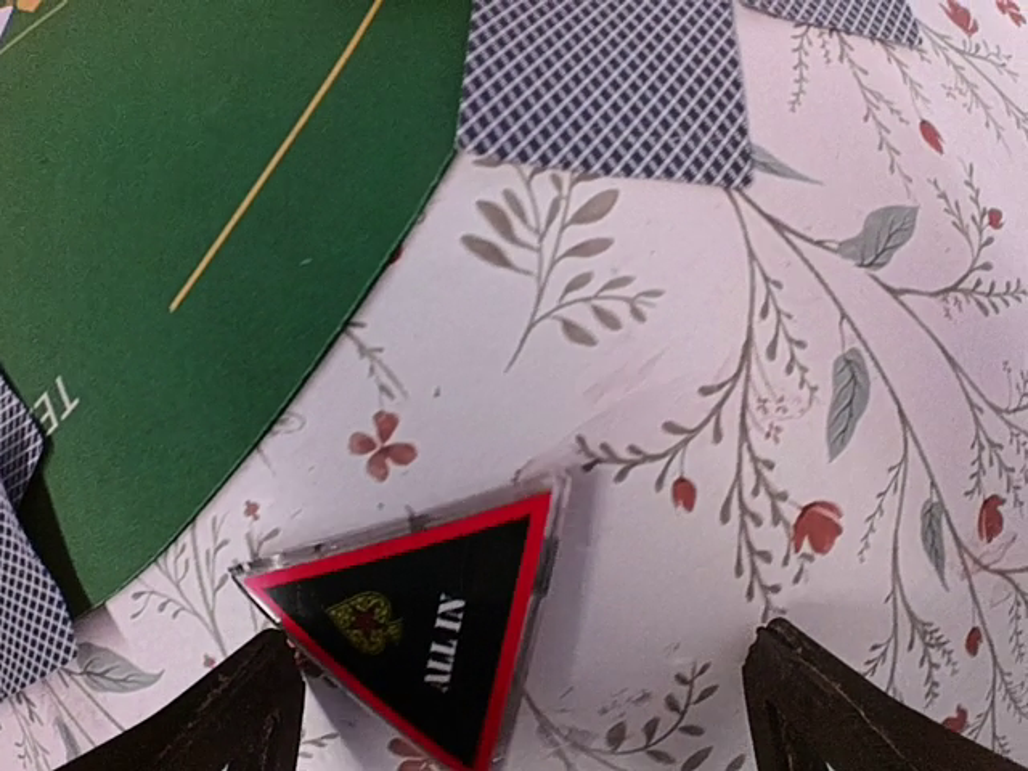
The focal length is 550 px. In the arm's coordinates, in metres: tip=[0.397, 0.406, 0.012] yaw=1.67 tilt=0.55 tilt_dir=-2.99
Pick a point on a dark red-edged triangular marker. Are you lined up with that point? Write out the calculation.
Dark red-edged triangular marker: at (412, 617)
Spot straight below the gripper: (523, 662)
Gap right in the image ≈ -0.019 m
Gap up in the image ≈ 0.010 m
Image right, in the arm's axes = (cos(yaw), sin(yaw)) = (cos(1.67), sin(1.67)) = (-0.099, 0.995)
Image up, in the arm's axes = (-sin(yaw), cos(yaw)) = (-0.995, -0.099)
Move = gap right × image right + gap up × image up = -0.019 × (-0.099, 0.995) + 0.010 × (-0.995, -0.099) = (-0.008, -0.020) m
Target = tip + move = (0.397, 0.406) + (-0.008, -0.020) = (0.389, 0.386) m
Distance to move = √((-0.008)² + (-0.020)²) = 0.022 m
Lined up (within 0.02 m)? 0.022 ≥ 0.02, so no
